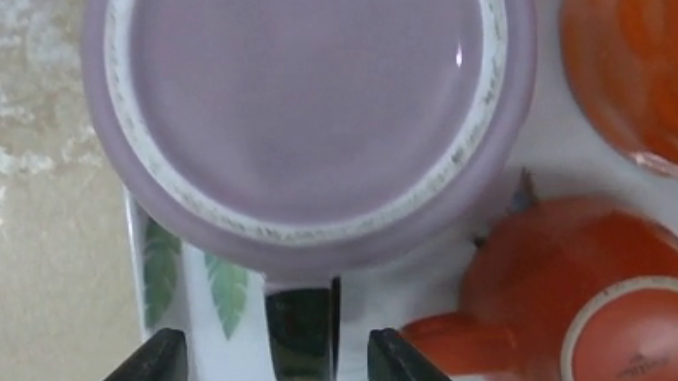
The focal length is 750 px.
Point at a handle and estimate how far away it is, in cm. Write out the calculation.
Pixel: (304, 308)
Edges: (268, 337), (339, 337)
Span in the image = 339 - 268 = 71 px
Actual span ≈ 1.5 cm
Distance from the camera = focal length * actual span / span in the image = 750 * 1.5 / 71 = 15.8 cm
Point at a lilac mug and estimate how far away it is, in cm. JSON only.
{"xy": [309, 48], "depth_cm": 12.8}
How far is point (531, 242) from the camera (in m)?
0.194
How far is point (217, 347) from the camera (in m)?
0.226
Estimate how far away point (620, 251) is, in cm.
17.1
